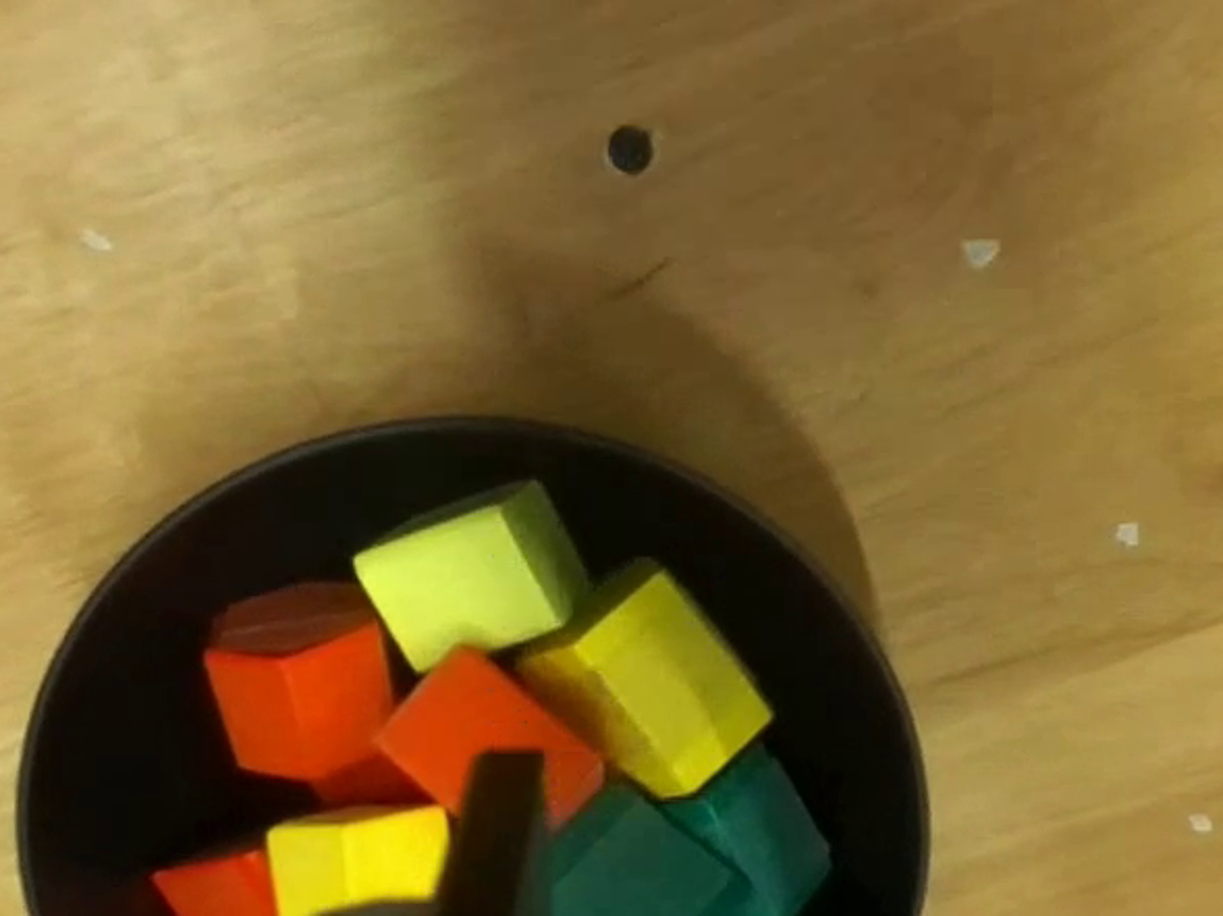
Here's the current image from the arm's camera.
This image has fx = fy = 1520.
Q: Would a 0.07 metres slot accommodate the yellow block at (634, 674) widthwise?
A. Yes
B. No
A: A.
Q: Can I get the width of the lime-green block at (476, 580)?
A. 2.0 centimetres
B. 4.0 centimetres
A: B.
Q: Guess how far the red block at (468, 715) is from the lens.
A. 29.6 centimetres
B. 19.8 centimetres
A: A.
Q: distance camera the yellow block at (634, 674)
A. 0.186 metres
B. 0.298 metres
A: B.
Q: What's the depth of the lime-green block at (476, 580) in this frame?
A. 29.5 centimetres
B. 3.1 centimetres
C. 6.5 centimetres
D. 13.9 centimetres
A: A.
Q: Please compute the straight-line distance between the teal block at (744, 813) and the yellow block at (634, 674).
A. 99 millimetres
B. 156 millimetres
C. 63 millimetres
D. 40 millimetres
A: D.
